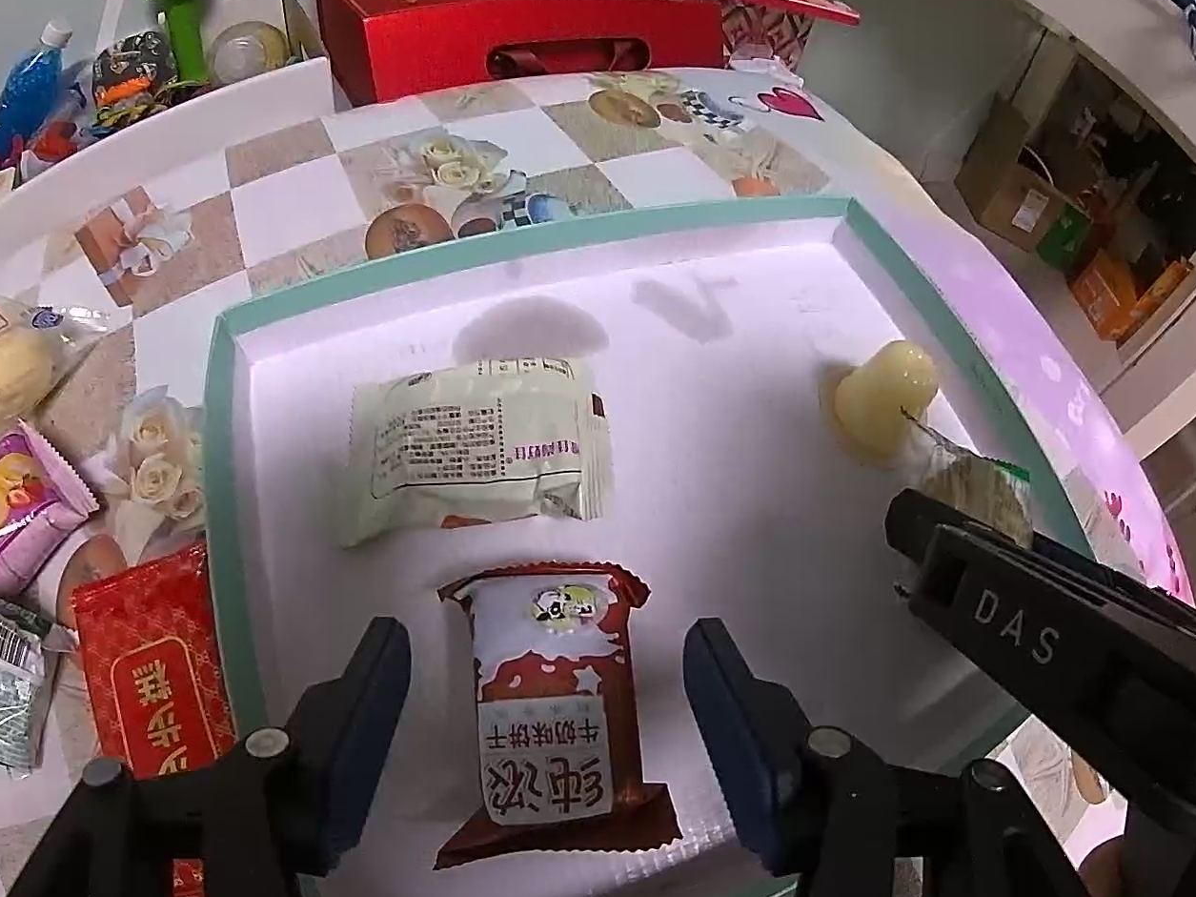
If the pale yellow jelly cup were pushed to the left in the image, would it end up nearer the photo's centre?
yes
To tow the pale yellow jelly cup toward the nearer side edge of the picture, do you pull it right?
yes
If a level laser beam moves upward across the image from its bottom, which of the pale yellow jelly cup or the red-and-white biscuit packet at x=553, y=718 does it cross first?
the red-and-white biscuit packet
